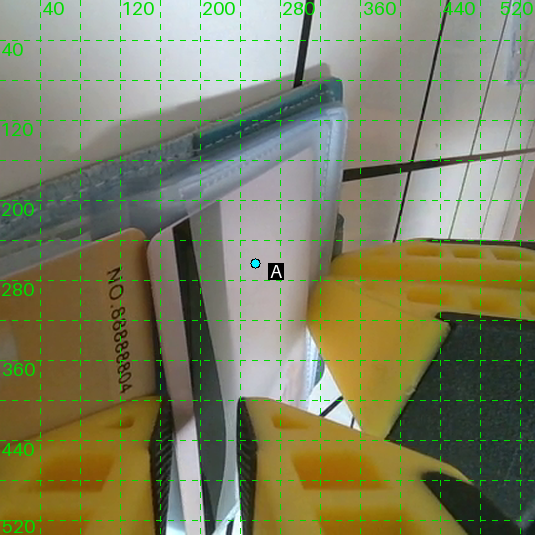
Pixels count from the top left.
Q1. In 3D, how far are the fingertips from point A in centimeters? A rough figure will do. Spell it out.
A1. Three centimetres

